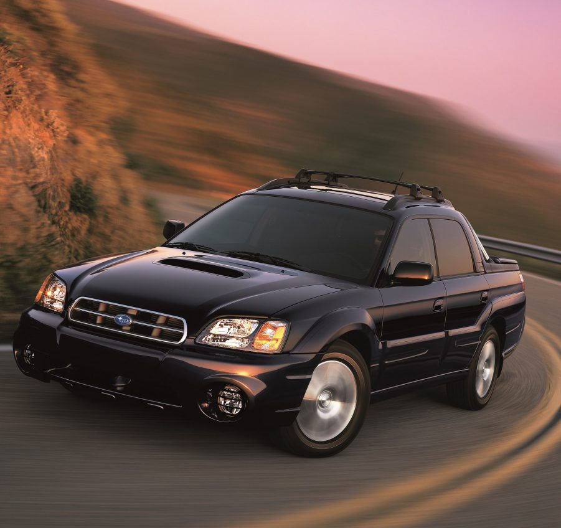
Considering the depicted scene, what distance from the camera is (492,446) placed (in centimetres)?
695

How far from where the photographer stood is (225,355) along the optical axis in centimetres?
552

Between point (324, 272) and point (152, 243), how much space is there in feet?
23.9

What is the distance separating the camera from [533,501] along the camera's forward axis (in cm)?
574

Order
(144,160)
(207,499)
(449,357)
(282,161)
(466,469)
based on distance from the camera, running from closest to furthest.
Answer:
(207,499) < (466,469) < (449,357) < (144,160) < (282,161)

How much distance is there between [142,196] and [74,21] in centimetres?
296

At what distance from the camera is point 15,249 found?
31.9 ft

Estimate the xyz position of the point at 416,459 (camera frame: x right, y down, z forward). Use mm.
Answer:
(893, 1288, 6352)

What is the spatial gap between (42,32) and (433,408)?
348 inches

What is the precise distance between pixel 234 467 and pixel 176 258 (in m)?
1.62

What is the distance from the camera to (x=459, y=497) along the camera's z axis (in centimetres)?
564

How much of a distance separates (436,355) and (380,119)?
73.8 metres

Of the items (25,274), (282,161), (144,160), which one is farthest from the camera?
(282,161)

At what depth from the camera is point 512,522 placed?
17.4 feet

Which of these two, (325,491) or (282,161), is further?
(282,161)

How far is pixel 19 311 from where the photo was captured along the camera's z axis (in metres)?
9.06

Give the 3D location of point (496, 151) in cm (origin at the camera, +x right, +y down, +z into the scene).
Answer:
(1650, -858, 7375)

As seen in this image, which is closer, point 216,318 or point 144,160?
point 216,318

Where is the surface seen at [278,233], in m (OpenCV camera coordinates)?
(-0.02, -0.23, 7.15)

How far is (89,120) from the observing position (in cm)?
1378

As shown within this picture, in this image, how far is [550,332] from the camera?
1277cm

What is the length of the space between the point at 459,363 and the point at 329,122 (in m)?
71.1

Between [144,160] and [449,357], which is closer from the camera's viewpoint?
[449,357]
